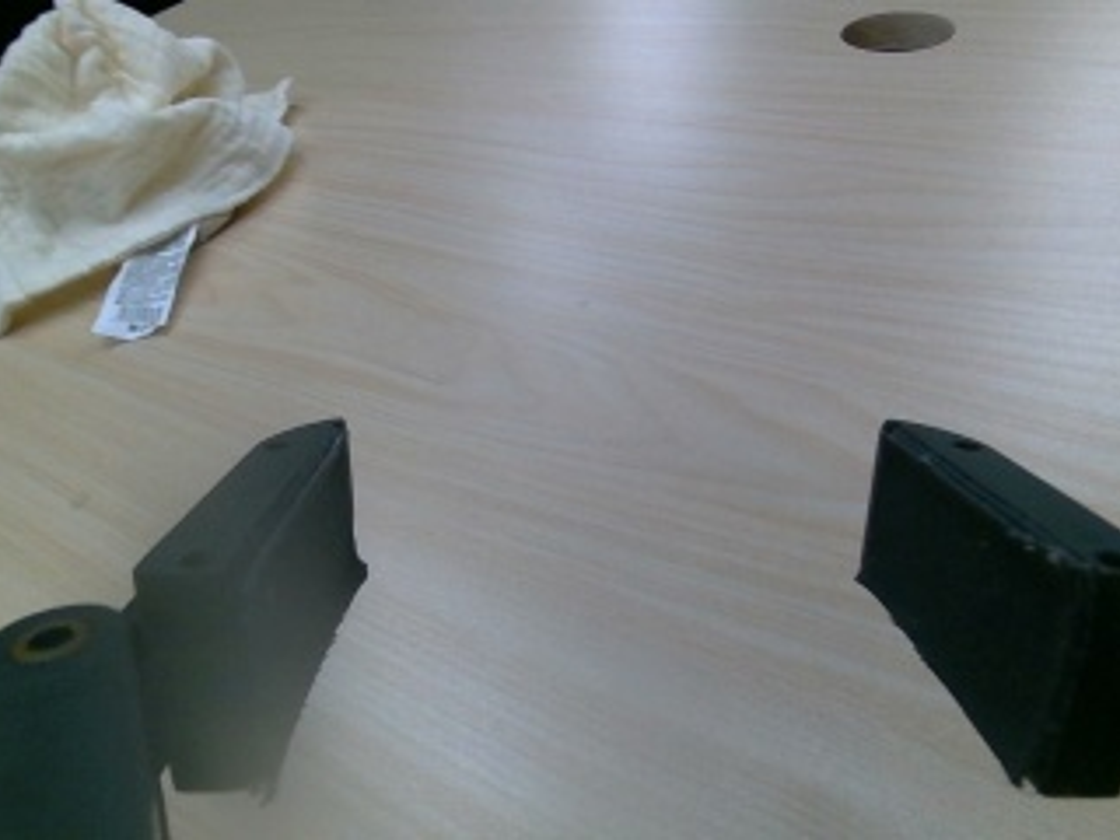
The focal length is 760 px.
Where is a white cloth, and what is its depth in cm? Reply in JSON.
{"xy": [127, 145], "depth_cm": 30.7}
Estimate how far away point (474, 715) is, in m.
0.16
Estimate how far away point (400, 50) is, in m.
0.44
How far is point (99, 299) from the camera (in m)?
0.30
